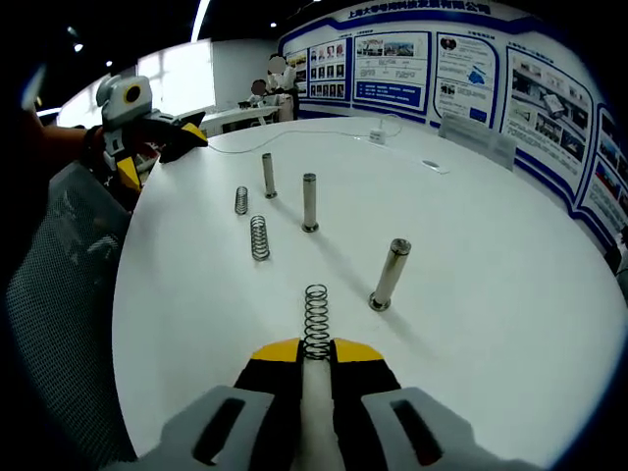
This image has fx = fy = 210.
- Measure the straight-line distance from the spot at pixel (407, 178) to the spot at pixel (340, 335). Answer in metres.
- 0.301 m
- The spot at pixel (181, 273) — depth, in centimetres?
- 16.3 cm
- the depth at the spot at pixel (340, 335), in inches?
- 5.0 in
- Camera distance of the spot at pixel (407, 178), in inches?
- 12.9 in
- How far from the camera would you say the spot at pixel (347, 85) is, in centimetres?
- 230.5 cm
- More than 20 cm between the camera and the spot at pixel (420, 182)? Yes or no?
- yes
